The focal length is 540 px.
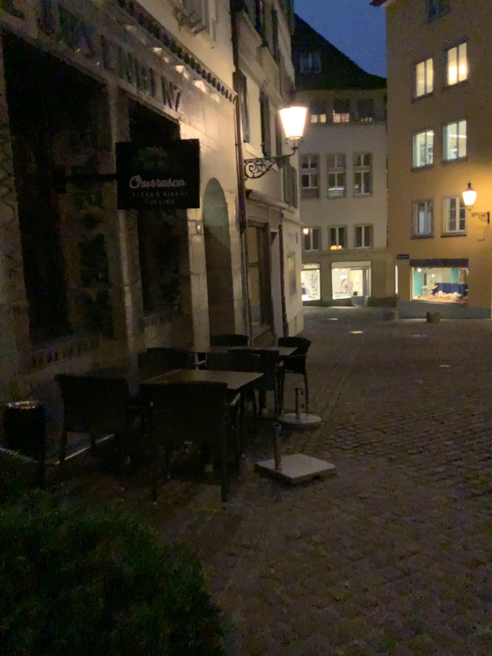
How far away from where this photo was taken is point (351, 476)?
3.79 metres

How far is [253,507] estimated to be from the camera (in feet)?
10.9

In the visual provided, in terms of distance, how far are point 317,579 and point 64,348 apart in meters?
3.12

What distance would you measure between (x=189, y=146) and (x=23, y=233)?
1.83 meters

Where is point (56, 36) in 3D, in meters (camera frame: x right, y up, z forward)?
(-1.49, 2.25, 4.27)

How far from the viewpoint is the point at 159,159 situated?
4855 mm

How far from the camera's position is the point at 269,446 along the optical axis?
4676mm

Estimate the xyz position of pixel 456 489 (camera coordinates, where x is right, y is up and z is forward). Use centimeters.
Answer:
(134, -107, 344)

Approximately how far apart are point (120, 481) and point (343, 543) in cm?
169

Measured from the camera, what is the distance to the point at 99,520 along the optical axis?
111 cm

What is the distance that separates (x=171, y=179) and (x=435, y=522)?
11.4 feet

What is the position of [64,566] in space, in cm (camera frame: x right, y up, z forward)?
(-32, -43, 96)

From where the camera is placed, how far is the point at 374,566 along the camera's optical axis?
254 centimetres

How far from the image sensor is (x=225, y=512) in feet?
10.7

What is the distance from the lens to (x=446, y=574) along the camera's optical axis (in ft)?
8.00

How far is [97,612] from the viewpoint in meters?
0.91

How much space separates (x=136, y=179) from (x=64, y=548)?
4226 millimetres
